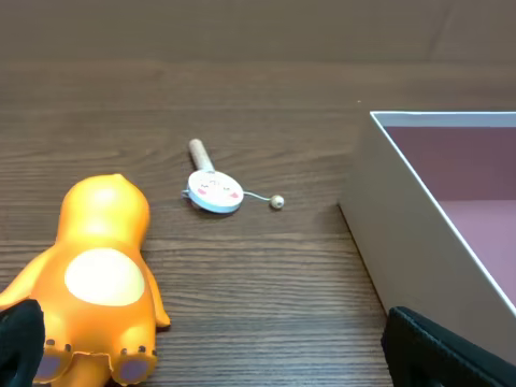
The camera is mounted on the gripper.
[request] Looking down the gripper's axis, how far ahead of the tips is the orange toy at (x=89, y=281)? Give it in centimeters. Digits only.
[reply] 6.0
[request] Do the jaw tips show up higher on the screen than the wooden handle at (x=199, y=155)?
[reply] no
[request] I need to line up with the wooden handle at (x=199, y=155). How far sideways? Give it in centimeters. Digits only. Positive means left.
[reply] 1.7
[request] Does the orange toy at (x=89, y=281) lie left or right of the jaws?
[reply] left
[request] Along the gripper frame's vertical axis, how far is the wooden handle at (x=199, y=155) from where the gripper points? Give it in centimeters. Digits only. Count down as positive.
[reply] 4.5
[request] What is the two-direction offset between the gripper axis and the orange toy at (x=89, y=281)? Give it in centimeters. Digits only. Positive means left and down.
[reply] [6.0, 3.8]
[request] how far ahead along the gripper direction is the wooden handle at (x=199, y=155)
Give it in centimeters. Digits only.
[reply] 25.5
